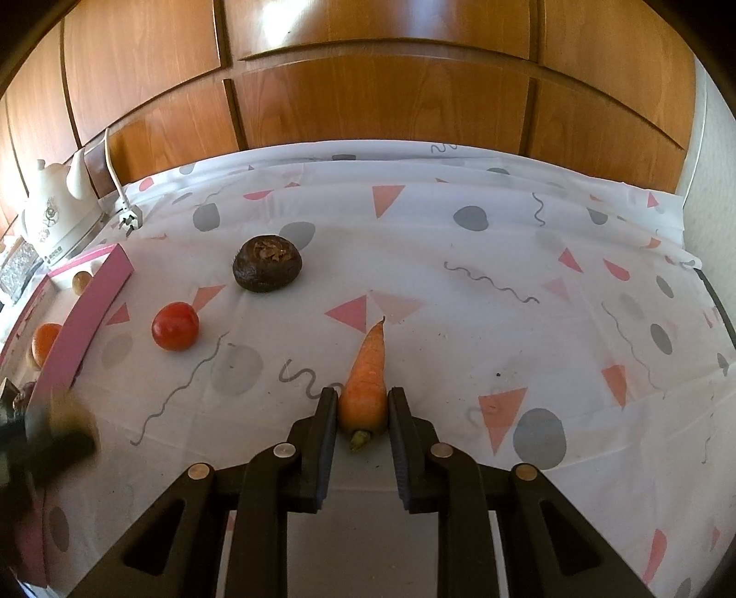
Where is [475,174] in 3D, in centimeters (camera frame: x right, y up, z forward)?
(12.5, 16.0, 26.3)

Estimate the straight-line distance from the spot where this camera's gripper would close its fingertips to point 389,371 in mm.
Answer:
17

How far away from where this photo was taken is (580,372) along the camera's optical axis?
123mm

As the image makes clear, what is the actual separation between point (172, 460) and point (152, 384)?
0.165 feet

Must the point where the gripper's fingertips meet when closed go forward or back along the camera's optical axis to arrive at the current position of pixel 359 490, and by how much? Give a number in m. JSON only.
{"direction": "back", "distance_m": 0.031}

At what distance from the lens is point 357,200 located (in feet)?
0.69

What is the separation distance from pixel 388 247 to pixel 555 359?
0.13 meters

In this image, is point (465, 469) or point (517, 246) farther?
point (517, 246)

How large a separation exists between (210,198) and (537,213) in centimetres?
33.8

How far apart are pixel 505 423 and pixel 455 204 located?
0.17m

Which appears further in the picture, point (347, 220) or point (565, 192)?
point (565, 192)

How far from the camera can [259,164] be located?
0.31m

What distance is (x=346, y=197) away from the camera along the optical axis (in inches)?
8.28

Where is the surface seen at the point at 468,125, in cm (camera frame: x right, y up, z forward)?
(13.5, 24.7, 27.9)

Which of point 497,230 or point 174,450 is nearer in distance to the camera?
point 174,450

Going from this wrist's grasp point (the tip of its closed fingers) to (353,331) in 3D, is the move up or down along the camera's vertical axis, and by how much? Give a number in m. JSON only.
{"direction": "up", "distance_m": 0.031}

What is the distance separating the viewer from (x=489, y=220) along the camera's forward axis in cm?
20.6

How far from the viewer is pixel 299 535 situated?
0.09 metres

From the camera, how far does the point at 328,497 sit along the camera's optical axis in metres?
0.10

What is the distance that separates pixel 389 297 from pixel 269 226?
123mm

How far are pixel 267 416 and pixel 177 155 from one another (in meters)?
0.43

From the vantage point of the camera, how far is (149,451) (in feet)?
0.33

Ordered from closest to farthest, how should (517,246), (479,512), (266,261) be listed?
1. (479,512)
2. (266,261)
3. (517,246)

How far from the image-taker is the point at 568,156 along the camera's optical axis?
0.27 m

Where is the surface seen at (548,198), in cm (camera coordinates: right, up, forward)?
(16.3, 10.8, 19.3)

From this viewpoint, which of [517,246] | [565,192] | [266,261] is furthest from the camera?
[565,192]

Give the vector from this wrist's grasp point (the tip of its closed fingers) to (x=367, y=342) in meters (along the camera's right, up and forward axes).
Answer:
(0.002, 0.026, 0.005)
